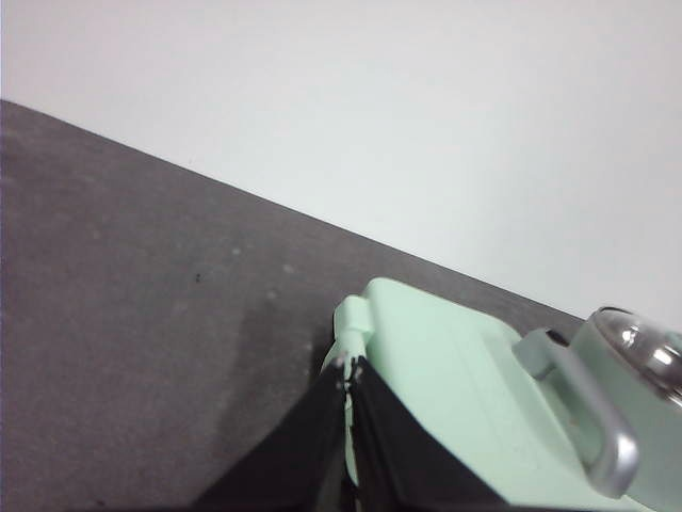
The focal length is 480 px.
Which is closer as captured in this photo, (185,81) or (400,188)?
(185,81)

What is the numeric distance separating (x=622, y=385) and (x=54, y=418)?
39.4 cm

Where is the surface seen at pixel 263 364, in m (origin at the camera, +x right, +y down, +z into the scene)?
(-0.072, 0.091, 0.411)

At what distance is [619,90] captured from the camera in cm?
71.0

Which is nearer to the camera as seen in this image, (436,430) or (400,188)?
(436,430)

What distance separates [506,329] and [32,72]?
25.93 inches

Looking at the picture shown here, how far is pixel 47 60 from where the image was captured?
62.1cm

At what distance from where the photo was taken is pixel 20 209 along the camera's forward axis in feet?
1.47

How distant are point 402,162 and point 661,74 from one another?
39.5 cm

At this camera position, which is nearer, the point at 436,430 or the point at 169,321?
the point at 436,430

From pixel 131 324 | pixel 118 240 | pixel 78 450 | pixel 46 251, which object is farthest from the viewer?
pixel 118 240

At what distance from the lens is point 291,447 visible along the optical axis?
0.261 ft

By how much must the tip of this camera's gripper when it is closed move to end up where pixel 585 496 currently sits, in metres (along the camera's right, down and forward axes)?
(0.143, 0.117, 0.173)

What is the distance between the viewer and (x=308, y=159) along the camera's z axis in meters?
0.71

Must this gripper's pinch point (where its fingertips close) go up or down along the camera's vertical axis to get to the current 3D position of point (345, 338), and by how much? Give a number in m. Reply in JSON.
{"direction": "down", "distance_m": 0.032}

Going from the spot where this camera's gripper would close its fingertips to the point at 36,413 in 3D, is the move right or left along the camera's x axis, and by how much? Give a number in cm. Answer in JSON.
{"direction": "left", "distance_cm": 18.6}

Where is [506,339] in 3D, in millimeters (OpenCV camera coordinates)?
(145, 76, 446)

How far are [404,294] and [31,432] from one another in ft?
0.94

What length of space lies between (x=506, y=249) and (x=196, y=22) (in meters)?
0.58

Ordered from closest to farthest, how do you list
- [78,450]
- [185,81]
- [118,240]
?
[78,450]
[118,240]
[185,81]

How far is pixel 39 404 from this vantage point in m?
0.29

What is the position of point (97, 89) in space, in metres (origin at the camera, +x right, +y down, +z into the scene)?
(-0.332, -0.221, 0.643)

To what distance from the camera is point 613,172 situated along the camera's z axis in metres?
0.77

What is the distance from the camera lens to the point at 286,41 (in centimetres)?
64.0

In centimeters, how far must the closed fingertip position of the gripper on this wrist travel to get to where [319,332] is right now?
36.7

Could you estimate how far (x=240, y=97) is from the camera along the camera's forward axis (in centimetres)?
66.6

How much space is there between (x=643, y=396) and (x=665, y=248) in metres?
0.60
